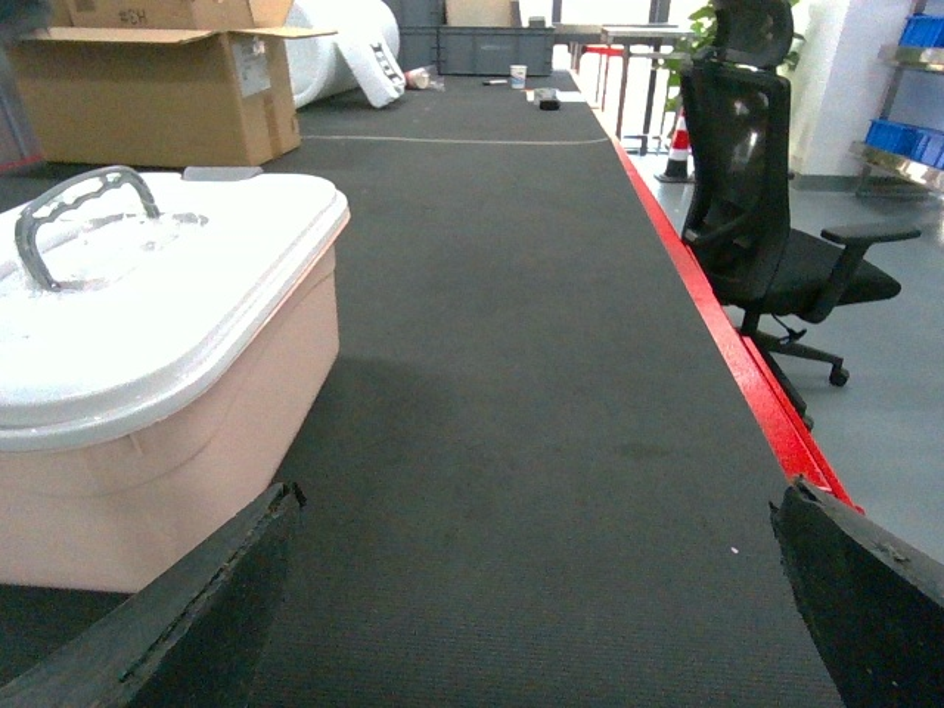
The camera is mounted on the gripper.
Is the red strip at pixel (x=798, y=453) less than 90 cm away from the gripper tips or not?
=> Yep
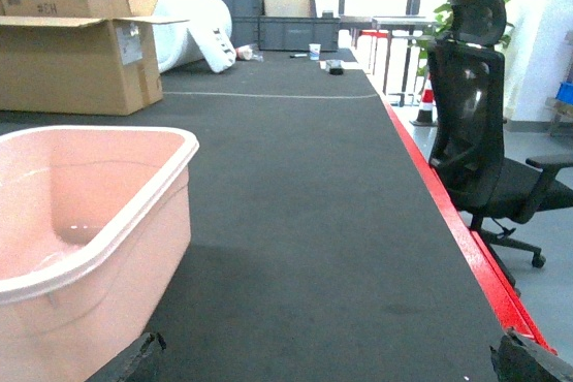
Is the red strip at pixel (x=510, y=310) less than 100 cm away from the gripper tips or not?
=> Yep
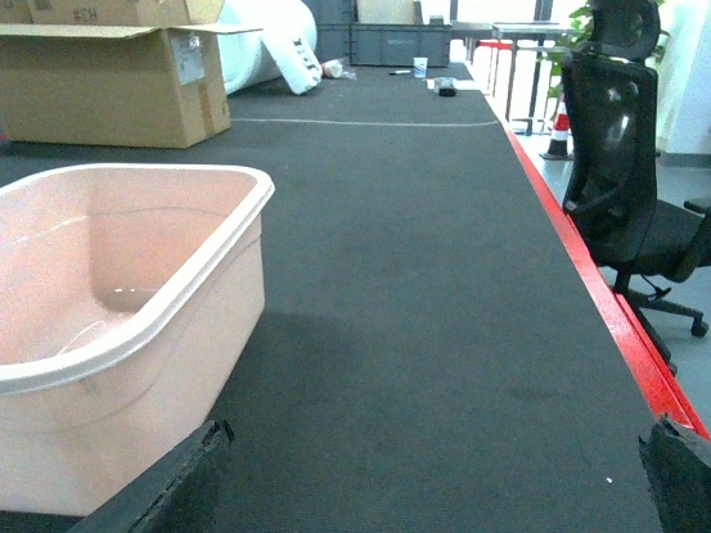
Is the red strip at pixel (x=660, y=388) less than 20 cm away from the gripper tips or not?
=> Nope
